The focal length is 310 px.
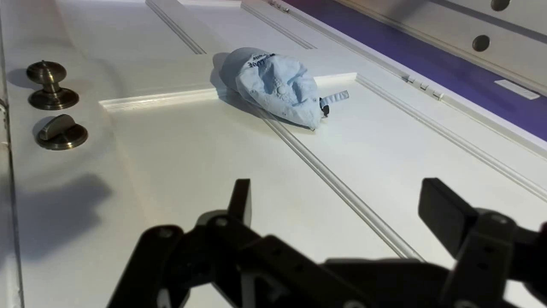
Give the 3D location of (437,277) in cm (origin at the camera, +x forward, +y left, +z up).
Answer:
(8.9, -4.6, -3.4)

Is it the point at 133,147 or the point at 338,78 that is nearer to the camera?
the point at 133,147

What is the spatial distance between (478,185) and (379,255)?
283 mm

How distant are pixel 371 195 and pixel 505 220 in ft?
1.247

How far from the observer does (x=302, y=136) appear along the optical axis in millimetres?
587

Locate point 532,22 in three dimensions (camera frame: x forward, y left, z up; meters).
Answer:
(1.044, -0.854, 0.441)

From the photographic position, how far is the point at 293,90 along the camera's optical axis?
57.4 cm

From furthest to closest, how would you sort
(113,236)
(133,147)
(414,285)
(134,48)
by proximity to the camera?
(134,48), (133,147), (113,236), (414,285)

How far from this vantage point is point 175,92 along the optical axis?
59.1 cm

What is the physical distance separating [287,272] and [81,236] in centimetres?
32.9

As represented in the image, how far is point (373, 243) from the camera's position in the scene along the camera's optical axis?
413 millimetres

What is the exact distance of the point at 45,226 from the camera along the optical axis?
0.333 m

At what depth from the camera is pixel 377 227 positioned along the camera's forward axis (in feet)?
1.430

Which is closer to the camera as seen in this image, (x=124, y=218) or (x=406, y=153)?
(x=124, y=218)

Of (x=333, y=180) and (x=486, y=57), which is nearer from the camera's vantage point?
(x=333, y=180)

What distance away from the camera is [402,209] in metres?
0.470

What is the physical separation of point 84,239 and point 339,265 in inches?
12.86

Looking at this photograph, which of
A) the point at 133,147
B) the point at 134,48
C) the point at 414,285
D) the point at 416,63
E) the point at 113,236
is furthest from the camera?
the point at 416,63

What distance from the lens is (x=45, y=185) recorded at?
1.222 feet

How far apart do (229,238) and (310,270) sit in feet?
0.111

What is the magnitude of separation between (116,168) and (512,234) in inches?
16.76

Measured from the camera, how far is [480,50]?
3.932ft

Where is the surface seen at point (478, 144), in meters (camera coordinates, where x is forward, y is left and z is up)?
(0.665, -0.430, 0.023)
